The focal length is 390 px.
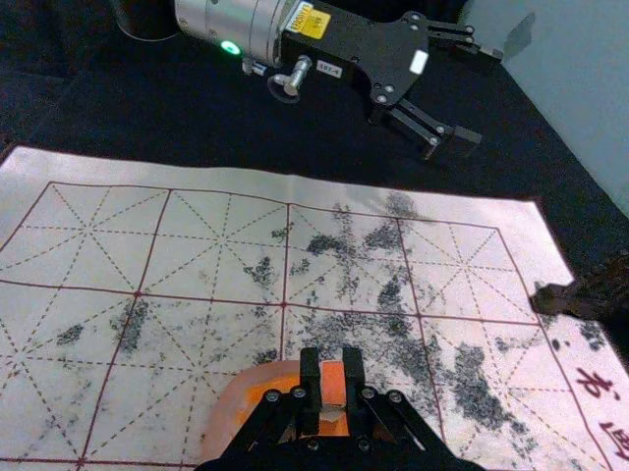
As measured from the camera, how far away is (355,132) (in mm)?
426

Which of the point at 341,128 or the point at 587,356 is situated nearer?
the point at 587,356

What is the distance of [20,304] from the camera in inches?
9.47

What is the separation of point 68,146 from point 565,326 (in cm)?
44.2

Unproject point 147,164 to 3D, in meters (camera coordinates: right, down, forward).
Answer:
(-0.146, -0.064, 0.343)

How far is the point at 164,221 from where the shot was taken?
0.989 ft

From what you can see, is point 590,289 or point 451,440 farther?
point 590,289

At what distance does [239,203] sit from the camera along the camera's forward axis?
12.84 inches

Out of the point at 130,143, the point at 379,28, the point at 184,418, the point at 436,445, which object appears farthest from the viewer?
the point at 130,143

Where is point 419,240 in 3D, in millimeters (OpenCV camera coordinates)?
(92, 4, 332)

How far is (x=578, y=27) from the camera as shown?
19.21 inches

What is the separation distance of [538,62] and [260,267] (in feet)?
1.74

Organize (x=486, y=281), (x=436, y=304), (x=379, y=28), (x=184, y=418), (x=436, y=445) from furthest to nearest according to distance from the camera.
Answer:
(x=486, y=281), (x=436, y=304), (x=379, y=28), (x=184, y=418), (x=436, y=445)

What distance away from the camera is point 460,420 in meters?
0.23

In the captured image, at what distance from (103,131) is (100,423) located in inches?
10.58

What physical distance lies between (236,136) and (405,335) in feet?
0.82

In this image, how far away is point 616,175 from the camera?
41.5 centimetres

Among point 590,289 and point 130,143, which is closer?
point 590,289

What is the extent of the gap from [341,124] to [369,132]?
0.03m

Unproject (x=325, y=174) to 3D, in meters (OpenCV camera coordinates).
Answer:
(0.013, -0.059, 0.371)

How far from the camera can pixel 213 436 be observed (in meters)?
0.20

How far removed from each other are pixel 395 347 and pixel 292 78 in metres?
0.19

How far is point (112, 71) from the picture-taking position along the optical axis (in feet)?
1.44
